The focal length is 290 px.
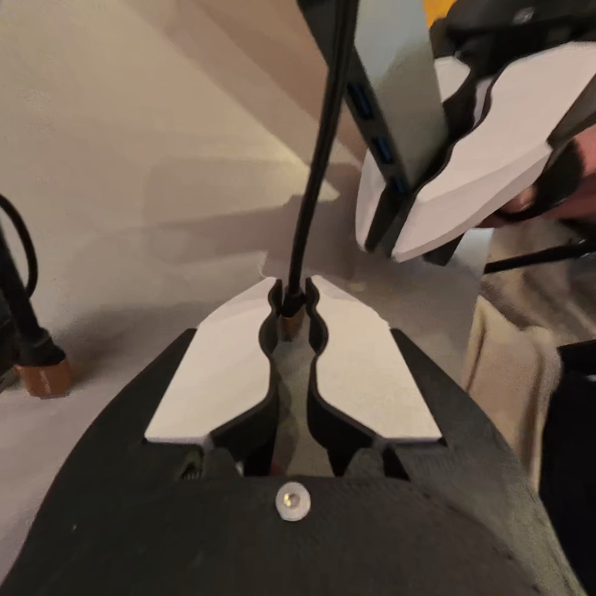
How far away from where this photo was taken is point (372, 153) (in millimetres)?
94

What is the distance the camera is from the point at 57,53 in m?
0.127

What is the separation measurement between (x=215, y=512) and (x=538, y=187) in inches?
6.01

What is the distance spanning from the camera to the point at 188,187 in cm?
14.3

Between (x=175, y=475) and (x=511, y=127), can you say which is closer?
(x=175, y=475)

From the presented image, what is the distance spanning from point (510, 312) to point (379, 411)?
185.9 cm

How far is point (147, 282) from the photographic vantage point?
0.126 meters

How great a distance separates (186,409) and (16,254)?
99 millimetres

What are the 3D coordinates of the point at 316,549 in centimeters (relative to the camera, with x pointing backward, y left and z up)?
(-4.3, -0.3, -3.8)

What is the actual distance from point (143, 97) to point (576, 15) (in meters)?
0.176

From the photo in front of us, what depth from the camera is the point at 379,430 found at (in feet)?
0.209

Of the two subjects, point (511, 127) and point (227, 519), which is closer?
point (227, 519)

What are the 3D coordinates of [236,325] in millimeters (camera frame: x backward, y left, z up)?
(-95, 21, -9)

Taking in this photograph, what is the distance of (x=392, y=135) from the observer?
0.273ft

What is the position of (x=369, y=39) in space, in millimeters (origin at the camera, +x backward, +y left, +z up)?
(-64, -16, 57)

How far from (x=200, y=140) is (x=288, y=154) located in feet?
0.171

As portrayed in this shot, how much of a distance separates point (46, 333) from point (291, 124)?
0.557 ft

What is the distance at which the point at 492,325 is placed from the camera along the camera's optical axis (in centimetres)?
29.5

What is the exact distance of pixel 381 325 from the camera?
0.096 metres

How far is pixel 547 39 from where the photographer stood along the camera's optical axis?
0.107m
